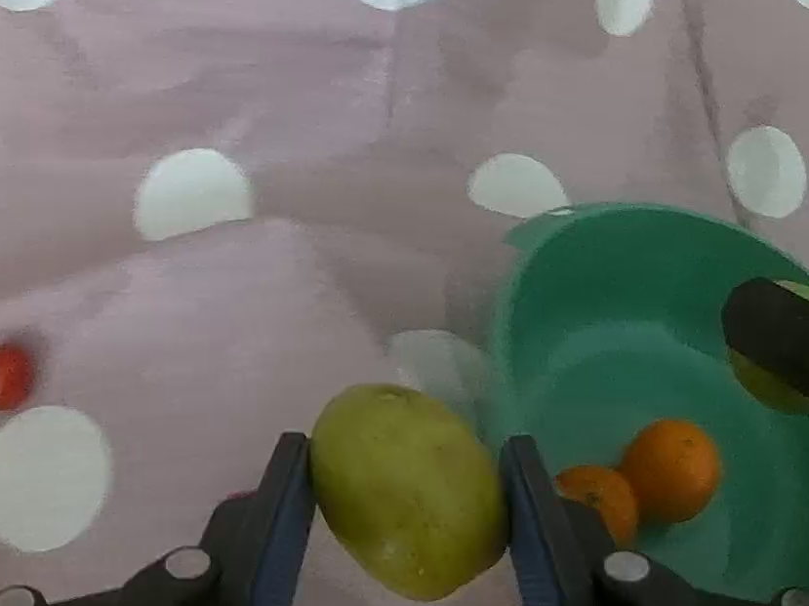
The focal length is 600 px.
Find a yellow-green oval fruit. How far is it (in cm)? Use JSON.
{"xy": [404, 480], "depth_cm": 10.2}
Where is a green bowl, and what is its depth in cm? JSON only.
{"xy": [605, 339], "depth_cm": 29.9}
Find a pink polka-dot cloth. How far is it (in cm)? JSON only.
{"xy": [198, 75], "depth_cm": 28.9}
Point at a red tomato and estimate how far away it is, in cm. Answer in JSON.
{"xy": [9, 365], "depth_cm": 22.8}
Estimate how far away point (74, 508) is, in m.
0.211
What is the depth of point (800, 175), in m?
0.375
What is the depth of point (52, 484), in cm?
21.6
